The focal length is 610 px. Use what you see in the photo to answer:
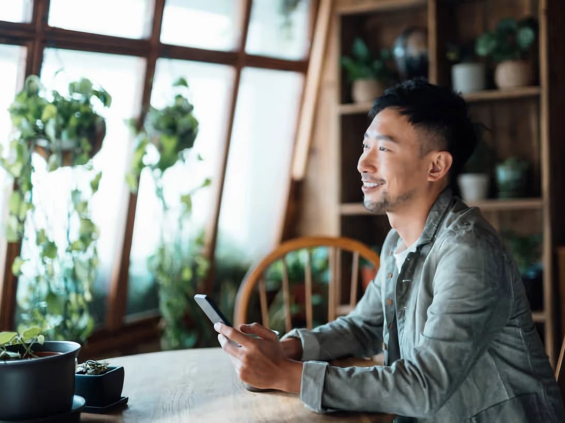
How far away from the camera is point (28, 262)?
2394 mm

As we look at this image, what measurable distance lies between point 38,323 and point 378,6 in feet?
7.34

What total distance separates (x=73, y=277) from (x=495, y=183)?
2113 millimetres

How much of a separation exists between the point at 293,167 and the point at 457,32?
4.07 ft

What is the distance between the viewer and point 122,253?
3001 mm

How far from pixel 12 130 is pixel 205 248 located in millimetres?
1357

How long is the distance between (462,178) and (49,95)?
1.93m

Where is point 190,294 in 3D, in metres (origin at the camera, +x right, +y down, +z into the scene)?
(-0.48, 0.43, 3.20)

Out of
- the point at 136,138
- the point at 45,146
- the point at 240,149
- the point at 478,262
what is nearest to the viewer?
the point at 478,262

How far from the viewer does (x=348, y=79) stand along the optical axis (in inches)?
131

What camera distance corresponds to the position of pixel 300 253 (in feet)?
11.9

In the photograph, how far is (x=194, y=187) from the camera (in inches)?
125

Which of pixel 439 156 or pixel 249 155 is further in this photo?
pixel 249 155

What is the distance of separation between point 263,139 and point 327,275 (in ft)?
2.97

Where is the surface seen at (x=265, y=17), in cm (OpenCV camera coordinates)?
(-10, -109, 342)

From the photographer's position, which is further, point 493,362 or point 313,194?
point 313,194

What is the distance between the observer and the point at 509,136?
3.18 m

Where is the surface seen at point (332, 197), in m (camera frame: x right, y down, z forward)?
(0.30, -0.08, 3.59)

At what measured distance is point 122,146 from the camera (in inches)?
113

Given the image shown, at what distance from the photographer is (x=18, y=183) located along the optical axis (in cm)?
232

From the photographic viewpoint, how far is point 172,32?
9.68ft

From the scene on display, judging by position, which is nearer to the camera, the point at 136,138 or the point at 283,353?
the point at 283,353

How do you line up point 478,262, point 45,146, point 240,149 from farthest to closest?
point 240,149 → point 45,146 → point 478,262
